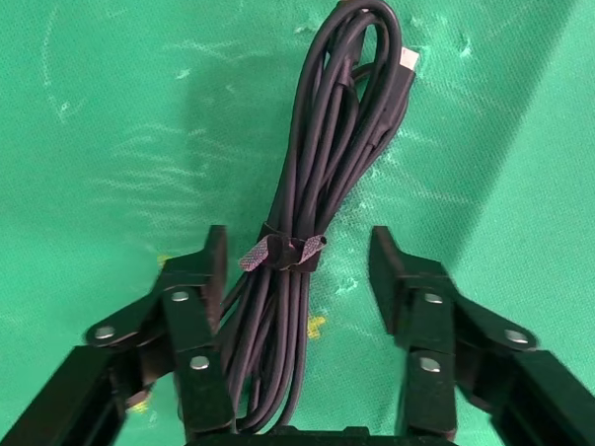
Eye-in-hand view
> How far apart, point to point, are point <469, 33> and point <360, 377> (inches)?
Approximately 6.0 inches.
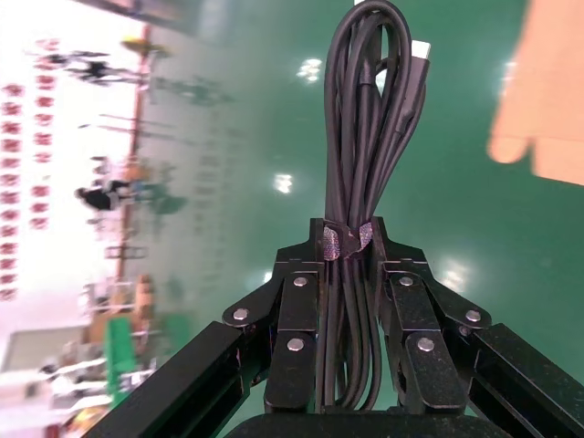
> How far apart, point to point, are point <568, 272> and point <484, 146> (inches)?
Approximately 7.3 inches.
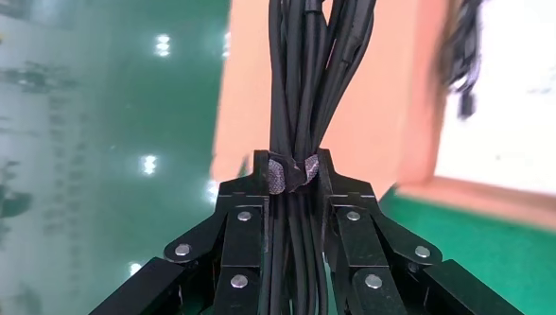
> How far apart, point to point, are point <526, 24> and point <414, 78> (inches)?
Approximately 3.3 inches.
